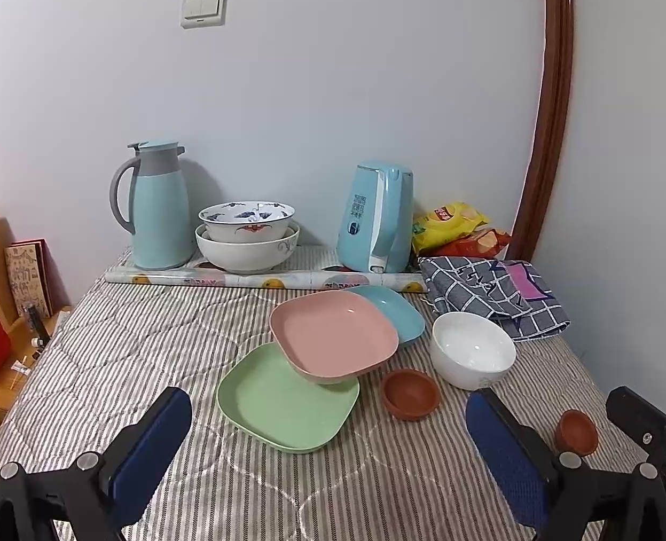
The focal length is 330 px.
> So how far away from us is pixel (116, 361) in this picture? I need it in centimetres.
36.9
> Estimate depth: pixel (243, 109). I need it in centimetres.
59.3
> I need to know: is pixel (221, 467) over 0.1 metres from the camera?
yes
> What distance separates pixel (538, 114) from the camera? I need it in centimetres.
65.2
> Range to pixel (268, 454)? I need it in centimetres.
29.2
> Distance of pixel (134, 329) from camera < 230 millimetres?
no
